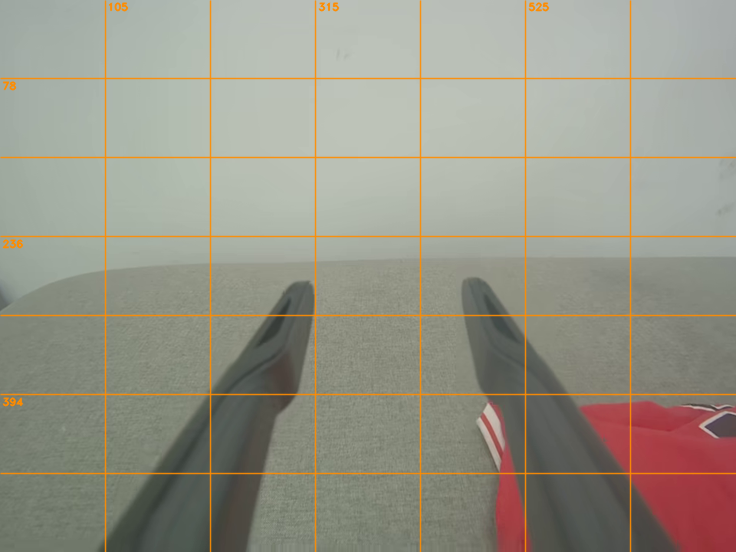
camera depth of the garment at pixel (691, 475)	17.9 centimetres.
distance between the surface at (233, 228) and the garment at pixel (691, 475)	67.1 centimetres.
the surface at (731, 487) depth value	16.9 centimetres.
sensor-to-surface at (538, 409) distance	6.6 centimetres.
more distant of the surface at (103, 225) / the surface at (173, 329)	The surface at (103, 225).
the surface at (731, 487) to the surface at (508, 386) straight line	20.4 centimetres.
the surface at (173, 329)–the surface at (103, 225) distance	42.1 centimetres.
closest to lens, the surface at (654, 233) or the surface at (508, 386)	The surface at (508, 386).
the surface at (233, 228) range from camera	67.9 centimetres.
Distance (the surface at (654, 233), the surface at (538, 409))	84.2 centimetres.
